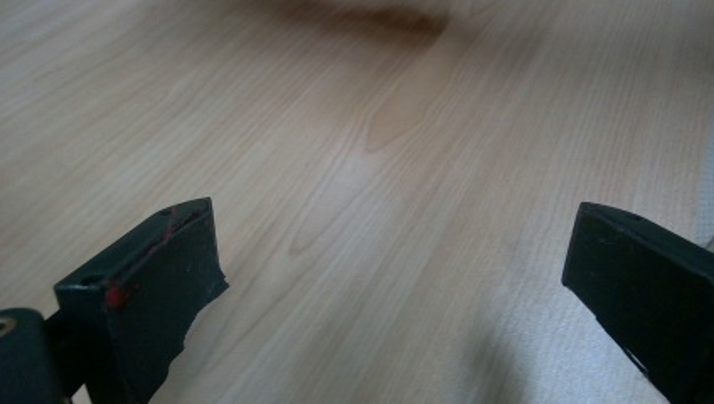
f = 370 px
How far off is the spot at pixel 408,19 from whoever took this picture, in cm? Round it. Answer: 23 centimeters
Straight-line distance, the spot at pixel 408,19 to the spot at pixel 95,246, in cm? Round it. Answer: 21 centimeters
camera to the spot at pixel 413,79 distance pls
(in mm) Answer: 197 millimeters
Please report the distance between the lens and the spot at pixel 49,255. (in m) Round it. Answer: 0.15 meters
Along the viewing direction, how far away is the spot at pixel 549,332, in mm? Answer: 118 millimeters
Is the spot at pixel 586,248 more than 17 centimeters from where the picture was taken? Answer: no
